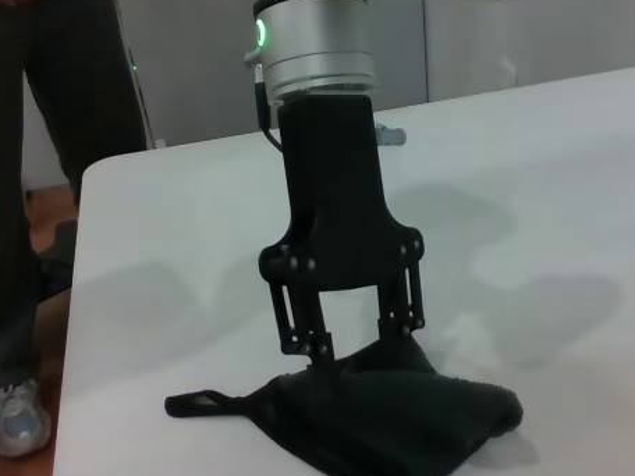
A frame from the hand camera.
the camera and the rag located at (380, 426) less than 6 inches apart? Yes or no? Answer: no
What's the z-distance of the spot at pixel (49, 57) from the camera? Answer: 51.9 inches, roughly.
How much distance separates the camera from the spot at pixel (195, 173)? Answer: It's about 26.8 inches away.
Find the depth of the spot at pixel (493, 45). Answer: Estimated at 67.9 inches.
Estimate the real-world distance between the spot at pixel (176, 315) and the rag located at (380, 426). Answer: Straight line: 6.9 inches.
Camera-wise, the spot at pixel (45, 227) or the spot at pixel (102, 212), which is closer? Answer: The spot at pixel (102, 212) is closest.
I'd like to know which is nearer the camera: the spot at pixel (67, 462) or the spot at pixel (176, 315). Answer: The spot at pixel (67, 462), it seems.
